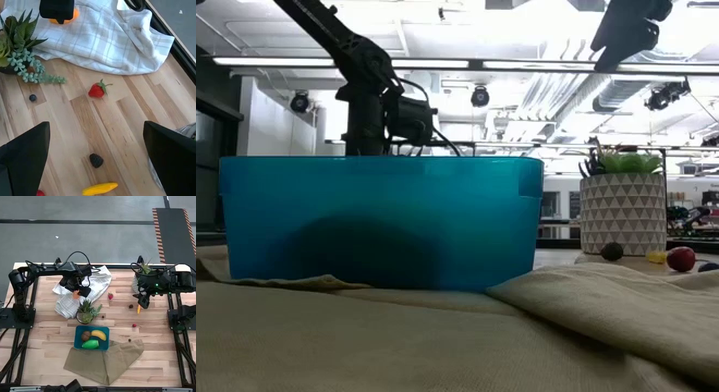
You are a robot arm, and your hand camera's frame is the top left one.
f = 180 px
From the end effector fingertips to the strawberry at pixel <96, 90> it is 265 millimeters.
The dark berry at pixel <95, 160> is located 242 millimeters from the end effector's fingertips.
